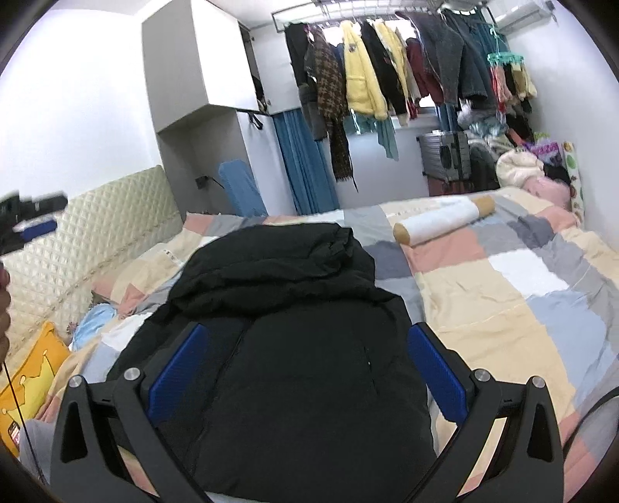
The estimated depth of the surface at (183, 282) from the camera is 48.5 cm.
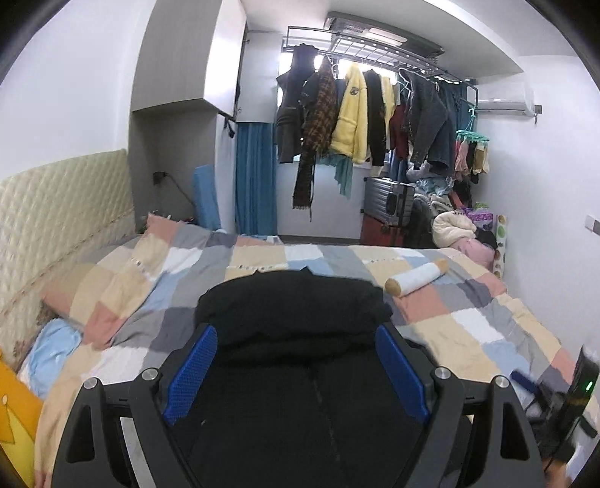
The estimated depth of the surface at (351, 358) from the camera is 45.5 cm.
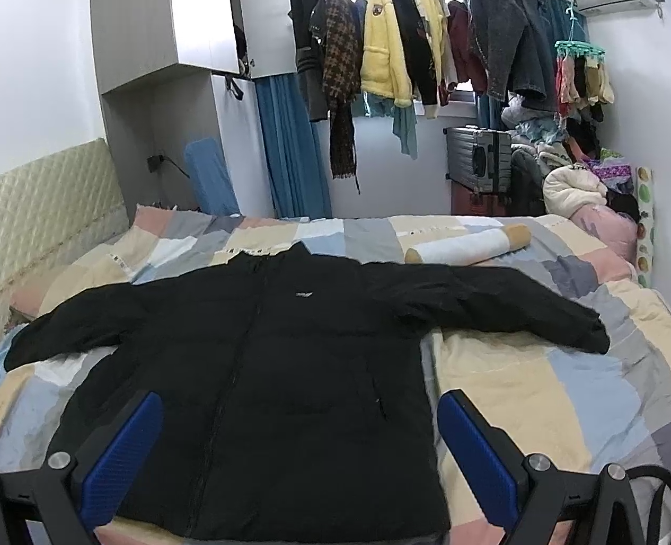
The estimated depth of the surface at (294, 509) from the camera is 26.7 cm.
